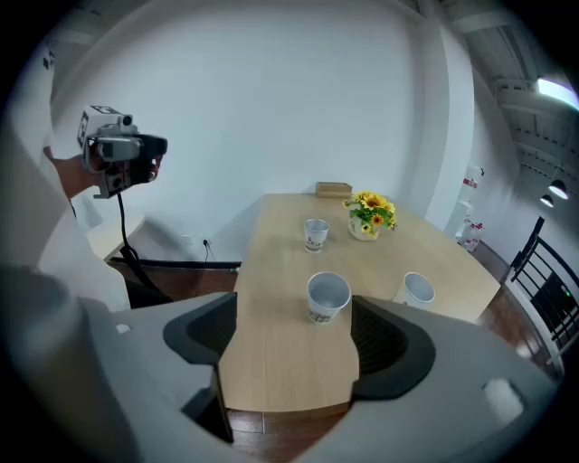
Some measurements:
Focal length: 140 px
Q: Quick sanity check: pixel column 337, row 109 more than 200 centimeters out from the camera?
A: no
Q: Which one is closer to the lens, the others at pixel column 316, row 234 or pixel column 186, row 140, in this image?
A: It's the others at pixel column 316, row 234.
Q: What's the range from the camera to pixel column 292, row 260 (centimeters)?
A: That's 39.4 centimeters.
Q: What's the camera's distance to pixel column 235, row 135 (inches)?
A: Looks like 29.1 inches.
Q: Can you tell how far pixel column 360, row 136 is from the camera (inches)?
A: Looks like 30.5 inches.
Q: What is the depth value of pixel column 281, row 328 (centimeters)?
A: Estimated at 23.4 centimeters.
